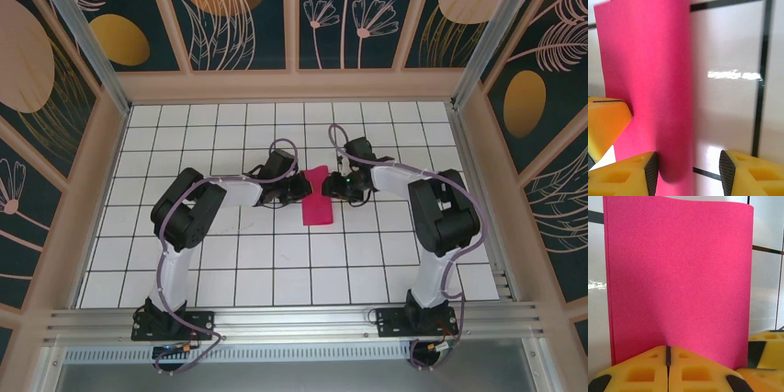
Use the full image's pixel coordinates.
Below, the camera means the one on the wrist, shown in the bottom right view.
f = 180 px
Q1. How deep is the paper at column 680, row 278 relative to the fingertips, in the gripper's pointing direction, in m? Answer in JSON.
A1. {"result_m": 0.019}

